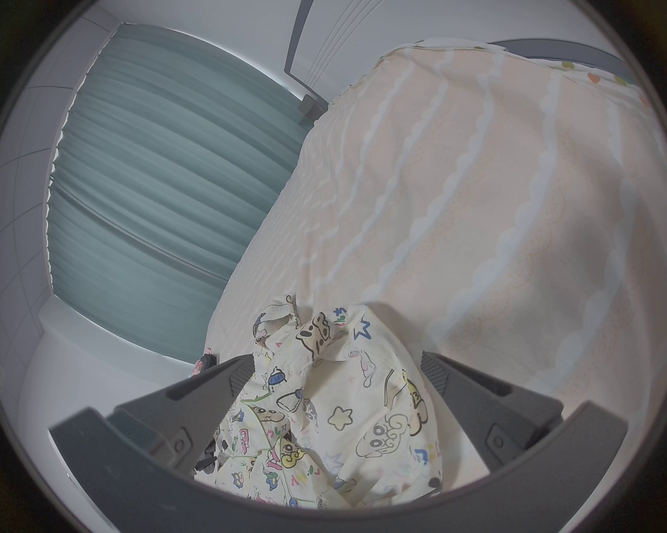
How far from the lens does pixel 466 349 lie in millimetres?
96

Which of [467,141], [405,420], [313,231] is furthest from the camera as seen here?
[313,231]

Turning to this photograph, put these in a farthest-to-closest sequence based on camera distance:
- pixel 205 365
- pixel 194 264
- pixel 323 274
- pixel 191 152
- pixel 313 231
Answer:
pixel 194 264, pixel 191 152, pixel 205 365, pixel 313 231, pixel 323 274

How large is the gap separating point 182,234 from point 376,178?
5.587ft

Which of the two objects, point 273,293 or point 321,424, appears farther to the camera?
point 273,293

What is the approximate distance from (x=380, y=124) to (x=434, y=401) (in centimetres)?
32.7

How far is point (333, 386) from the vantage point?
0.501 feet

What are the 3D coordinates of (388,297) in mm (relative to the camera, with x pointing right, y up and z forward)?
(54, -30, 169)

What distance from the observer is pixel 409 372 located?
0.341 ft

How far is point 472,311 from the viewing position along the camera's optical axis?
0.103 m

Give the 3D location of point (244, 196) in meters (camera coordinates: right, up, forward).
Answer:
(-0.723, 0.573, 1.322)

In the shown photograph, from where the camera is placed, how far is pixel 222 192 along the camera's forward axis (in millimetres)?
1239

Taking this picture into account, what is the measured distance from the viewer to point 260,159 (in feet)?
4.030

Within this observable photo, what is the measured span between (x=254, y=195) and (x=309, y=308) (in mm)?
1406

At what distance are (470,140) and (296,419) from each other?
339 mm

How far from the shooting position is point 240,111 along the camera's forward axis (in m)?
0.987

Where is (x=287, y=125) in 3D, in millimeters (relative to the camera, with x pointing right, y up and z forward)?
(-358, 1116, 1176)

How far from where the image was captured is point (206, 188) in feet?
3.856

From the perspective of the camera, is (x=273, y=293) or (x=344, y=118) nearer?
(x=344, y=118)

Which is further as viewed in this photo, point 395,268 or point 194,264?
point 194,264

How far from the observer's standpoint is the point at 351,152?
277 mm

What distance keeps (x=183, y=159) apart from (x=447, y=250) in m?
1.703

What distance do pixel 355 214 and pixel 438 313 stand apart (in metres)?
0.187
